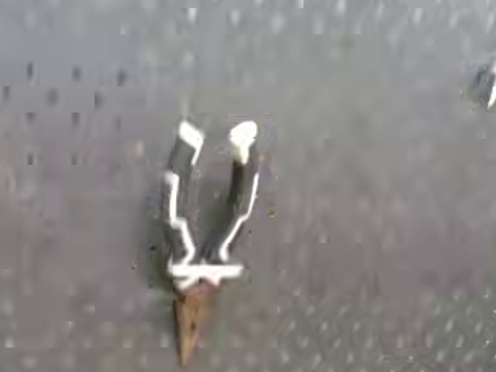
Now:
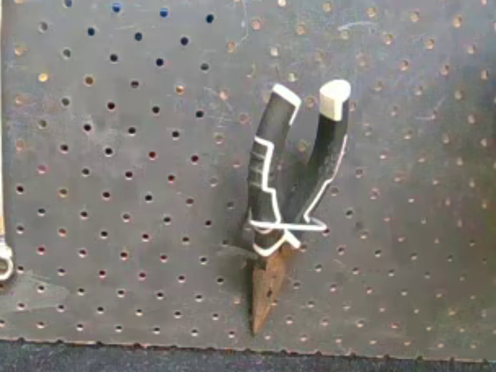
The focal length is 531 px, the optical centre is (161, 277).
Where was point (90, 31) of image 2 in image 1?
[5, 90]
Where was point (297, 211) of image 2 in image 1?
[216, 255]
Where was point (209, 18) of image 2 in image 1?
[121, 76]
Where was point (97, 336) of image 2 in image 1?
out of view
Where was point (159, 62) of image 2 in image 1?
[74, 117]
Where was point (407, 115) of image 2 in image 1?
[312, 161]
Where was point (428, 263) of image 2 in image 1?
[343, 297]
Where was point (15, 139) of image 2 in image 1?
out of view
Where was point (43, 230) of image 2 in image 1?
out of view
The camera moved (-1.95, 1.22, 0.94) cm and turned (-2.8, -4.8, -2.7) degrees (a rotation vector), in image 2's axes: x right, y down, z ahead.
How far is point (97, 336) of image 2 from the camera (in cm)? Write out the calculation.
Match in image 1: out of view, so can't triangulate
Depth: about 36.4 cm
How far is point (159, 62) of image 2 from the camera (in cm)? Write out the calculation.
Match in image 1: (74, 117)
Lens distortion: small
With the camera's turn undone = (74, 117) rotated by (2.8, 4.8, 2.7) degrees = (126, 87)
Shift in x = 126 - 159 = -33 px
Pixels from centre = 126 - 161 = -35 px
Depth = (focal length * move right - pixels from centre * move ahead) / shift = (531 * (-1.95) - (-35) * 0.94) / (-33) = (-1035.45 - (-32.9)) / (-33) = -1002.55 / (-33) = 30.4 cm
